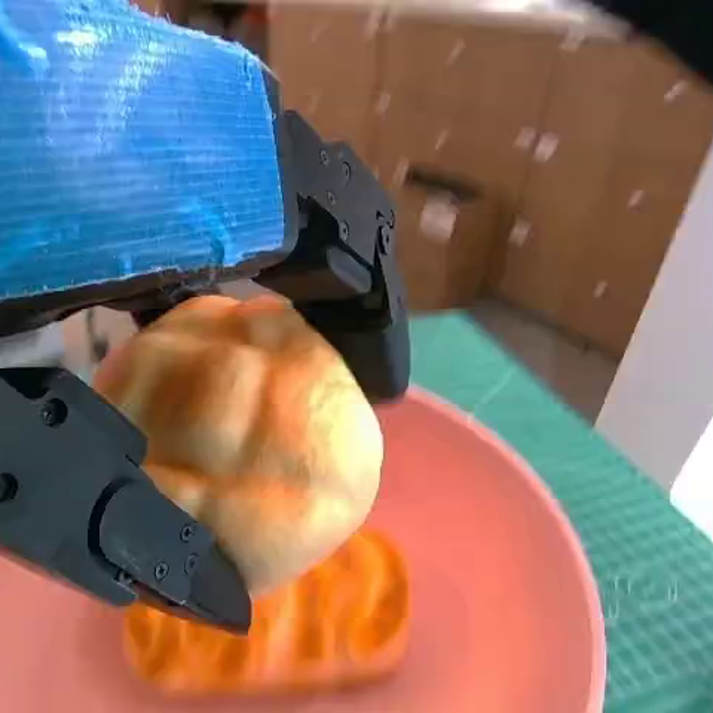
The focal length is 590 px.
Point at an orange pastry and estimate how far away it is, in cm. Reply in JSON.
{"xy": [314, 632], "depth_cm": 20.3}
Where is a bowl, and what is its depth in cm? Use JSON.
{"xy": [507, 596], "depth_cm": 19.7}
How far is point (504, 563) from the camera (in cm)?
20.2
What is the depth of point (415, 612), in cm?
22.7
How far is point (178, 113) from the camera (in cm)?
7.1
